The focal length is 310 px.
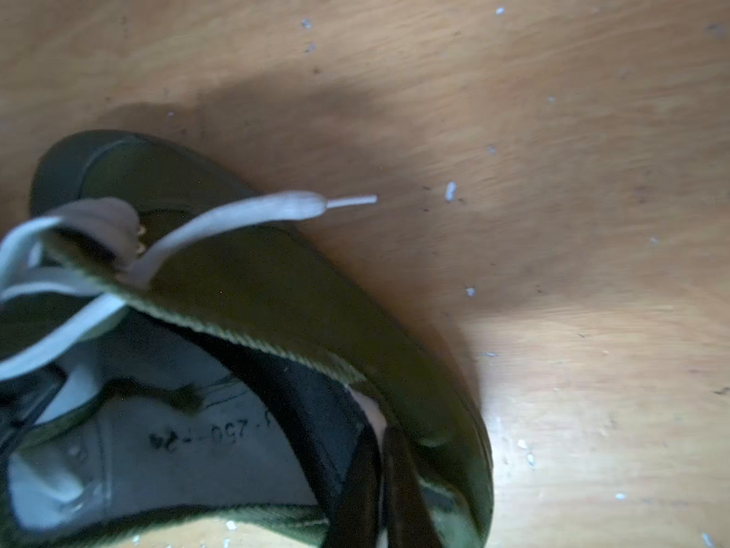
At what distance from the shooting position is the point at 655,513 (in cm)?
13.1

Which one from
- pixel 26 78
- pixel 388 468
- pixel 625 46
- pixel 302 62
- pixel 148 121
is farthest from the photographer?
pixel 26 78

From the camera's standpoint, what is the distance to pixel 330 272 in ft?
0.487

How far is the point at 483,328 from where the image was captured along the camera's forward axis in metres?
0.143

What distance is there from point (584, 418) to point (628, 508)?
0.135ft

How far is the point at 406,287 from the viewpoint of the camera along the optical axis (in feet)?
0.496

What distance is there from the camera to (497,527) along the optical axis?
0.491 ft

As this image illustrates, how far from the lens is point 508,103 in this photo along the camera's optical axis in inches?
5.22

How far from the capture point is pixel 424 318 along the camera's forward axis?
5.92 inches

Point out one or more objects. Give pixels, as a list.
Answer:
- black insole (307,403)
- shoe (284,294)

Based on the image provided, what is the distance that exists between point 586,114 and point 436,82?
64mm

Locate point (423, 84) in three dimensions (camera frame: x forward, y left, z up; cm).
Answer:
(14.1, -2.7, 8.2)

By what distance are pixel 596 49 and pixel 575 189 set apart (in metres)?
0.052

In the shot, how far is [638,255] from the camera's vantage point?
12.5 centimetres

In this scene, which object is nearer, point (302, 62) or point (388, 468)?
point (388, 468)

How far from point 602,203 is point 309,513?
17.9cm

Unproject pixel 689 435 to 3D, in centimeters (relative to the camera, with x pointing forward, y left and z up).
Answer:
(12.6, -13.6, -6.3)

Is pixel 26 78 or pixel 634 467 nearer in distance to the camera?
pixel 634 467
